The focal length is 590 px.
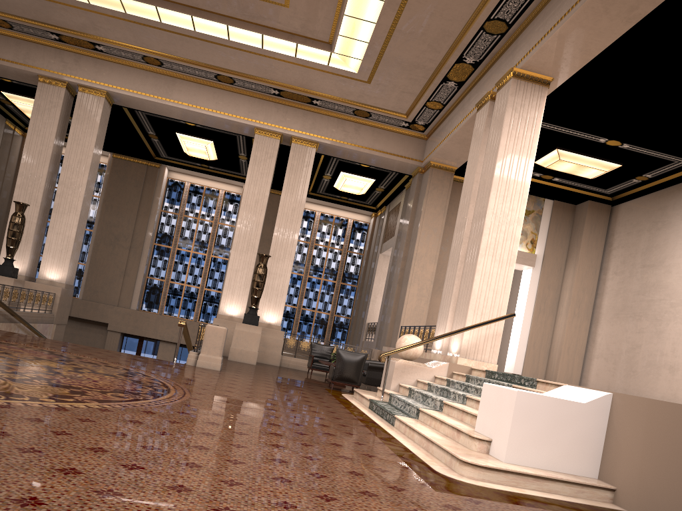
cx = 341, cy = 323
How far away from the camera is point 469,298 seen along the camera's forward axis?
10.4 metres

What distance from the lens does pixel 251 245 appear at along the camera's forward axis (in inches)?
639

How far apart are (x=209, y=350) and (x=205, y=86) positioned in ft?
28.5

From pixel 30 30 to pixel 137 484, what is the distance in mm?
16033

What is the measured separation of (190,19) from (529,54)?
744cm

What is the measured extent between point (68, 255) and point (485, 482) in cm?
1392

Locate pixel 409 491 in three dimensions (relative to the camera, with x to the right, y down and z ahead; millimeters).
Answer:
(481, 1178, 4096)

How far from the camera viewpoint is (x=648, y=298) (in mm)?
14592

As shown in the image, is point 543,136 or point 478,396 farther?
point 543,136

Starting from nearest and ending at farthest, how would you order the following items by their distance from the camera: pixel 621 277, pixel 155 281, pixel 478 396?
pixel 478 396 < pixel 621 277 < pixel 155 281

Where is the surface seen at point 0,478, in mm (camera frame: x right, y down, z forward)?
(-1574, 722, 2716)

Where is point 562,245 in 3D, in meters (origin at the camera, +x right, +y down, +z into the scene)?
(6.59, -2.29, 17.46)

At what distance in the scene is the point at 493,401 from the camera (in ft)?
19.0

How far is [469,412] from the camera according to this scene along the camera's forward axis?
6719 millimetres

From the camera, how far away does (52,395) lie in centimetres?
511

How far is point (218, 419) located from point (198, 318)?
18253 mm

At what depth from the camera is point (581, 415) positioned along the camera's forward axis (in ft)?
17.8

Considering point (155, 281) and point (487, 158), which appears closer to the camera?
point (487, 158)

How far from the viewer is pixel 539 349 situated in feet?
56.8

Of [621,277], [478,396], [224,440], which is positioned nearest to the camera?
[224,440]

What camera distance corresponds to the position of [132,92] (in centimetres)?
1566

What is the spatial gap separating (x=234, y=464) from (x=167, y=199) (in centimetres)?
2095

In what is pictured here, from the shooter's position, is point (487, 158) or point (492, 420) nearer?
point (492, 420)
